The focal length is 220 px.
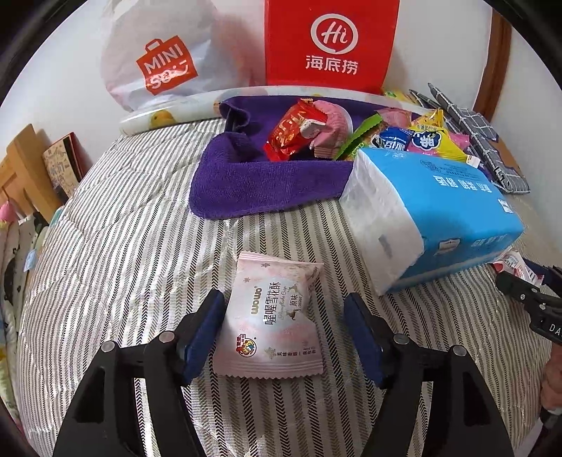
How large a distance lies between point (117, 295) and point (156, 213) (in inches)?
3.12

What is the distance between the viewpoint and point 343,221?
0.166 meters

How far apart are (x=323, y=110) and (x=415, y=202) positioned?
140mm

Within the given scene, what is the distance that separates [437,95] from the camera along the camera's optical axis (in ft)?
1.013

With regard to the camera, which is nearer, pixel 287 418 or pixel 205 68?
pixel 287 418

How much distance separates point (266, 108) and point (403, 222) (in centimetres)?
27.0

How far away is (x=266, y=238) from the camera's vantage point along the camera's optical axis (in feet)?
0.499

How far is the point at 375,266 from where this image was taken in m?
0.129

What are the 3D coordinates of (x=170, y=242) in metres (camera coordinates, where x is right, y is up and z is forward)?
(-0.087, -0.002, 0.147)

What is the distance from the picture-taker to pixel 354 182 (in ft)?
0.487

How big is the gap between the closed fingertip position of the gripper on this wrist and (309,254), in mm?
34

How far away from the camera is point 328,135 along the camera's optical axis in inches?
6.93

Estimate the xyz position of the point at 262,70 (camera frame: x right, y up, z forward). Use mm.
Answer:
(-50, 370, 367)

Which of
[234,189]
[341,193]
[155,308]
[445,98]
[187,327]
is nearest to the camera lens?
[187,327]

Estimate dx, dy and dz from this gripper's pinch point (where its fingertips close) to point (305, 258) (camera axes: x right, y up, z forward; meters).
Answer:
(0.014, 0.022, 0.013)

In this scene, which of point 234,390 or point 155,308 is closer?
point 234,390

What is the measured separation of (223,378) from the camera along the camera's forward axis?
0.305 ft

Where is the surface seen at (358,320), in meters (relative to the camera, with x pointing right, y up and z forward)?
(0.033, -0.037, 0.091)

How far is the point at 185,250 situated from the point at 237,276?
2.02 inches

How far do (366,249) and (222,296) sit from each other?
0.096 metres

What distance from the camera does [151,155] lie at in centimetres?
23.1

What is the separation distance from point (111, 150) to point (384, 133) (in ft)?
1.327

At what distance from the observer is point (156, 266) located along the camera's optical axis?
13.4 cm

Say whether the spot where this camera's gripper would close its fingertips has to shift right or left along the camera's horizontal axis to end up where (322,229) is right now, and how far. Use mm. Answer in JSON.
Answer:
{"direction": "right", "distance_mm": 28}

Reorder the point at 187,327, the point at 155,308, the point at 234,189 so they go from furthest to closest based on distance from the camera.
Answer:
1. the point at 234,189
2. the point at 155,308
3. the point at 187,327

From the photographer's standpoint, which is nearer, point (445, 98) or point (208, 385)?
point (208, 385)

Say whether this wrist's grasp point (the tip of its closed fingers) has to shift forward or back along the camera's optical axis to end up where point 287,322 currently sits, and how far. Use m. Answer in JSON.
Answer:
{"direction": "back", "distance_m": 0.027}
